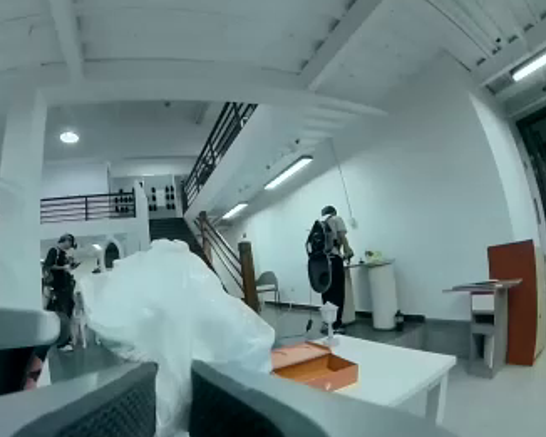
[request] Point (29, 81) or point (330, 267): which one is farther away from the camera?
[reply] I'd go with point (330, 267).
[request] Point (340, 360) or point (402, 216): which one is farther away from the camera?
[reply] I'd go with point (402, 216).
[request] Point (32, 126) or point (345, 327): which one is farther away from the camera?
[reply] I'd go with point (345, 327).
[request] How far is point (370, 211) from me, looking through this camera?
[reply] About 3.41 m.
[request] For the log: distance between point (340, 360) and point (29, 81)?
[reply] My estimate is 2.51 m.
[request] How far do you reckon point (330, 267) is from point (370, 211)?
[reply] Roughly 1.02 m.
